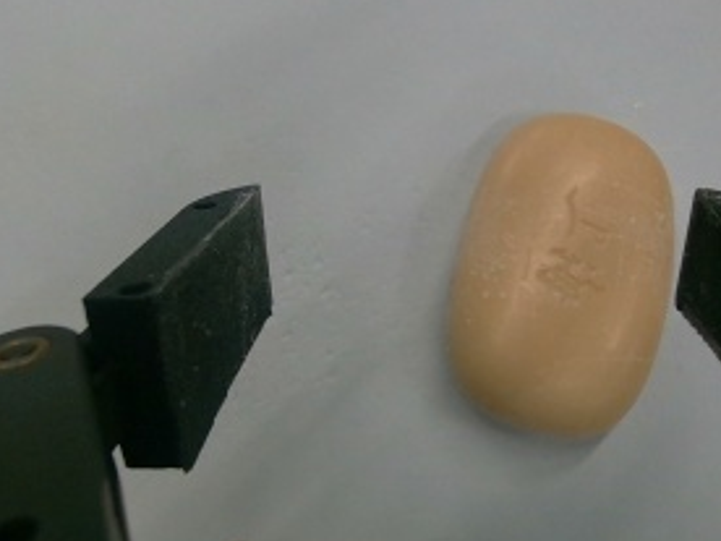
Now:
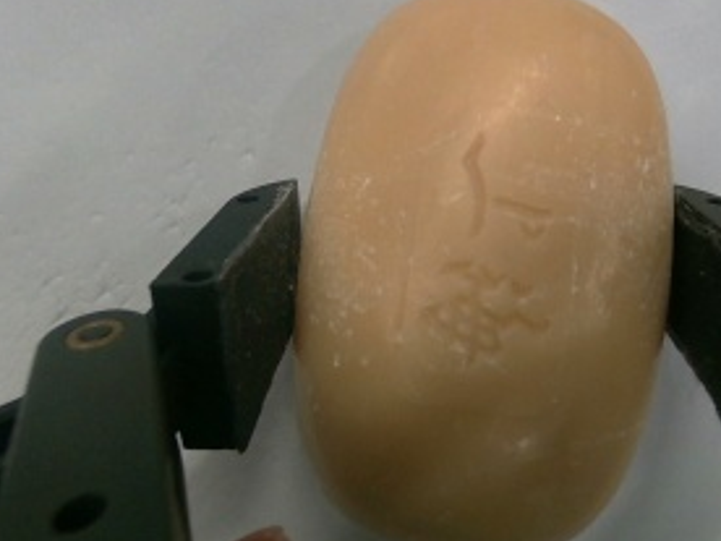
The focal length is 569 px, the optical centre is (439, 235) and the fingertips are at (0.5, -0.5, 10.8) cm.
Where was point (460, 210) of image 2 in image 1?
[561, 222]
